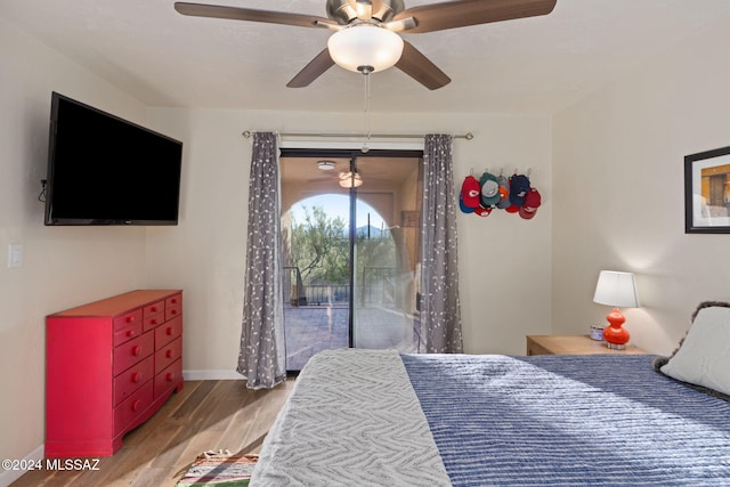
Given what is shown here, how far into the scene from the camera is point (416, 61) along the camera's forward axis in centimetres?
175

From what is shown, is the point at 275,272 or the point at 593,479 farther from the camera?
the point at 275,272

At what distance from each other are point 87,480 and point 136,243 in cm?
184

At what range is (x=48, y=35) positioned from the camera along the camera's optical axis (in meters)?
2.21

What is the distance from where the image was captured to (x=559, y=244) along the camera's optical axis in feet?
11.6

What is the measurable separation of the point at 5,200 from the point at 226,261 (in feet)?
5.52

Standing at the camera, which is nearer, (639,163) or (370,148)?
(639,163)

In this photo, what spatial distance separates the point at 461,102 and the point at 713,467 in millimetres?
2886

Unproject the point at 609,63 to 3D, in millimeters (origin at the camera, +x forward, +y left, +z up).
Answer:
(2516, -1603, 1181)

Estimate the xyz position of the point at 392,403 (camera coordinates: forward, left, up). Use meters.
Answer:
(1.44, -0.10, -0.60)

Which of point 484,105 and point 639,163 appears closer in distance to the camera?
point 639,163

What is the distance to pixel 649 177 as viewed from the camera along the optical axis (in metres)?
2.43

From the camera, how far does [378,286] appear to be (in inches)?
146

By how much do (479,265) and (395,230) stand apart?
0.86m

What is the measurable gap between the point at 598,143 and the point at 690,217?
3.38 feet

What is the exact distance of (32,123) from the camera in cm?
222

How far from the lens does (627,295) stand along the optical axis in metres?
2.39

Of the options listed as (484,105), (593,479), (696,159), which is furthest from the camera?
(484,105)

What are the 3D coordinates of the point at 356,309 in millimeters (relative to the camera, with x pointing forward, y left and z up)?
(3709, 83, -639)

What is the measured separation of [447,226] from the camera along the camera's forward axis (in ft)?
11.5

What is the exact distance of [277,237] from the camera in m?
3.46

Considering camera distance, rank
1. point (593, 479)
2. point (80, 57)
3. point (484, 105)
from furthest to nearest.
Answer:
1. point (484, 105)
2. point (80, 57)
3. point (593, 479)

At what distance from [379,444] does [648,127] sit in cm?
255
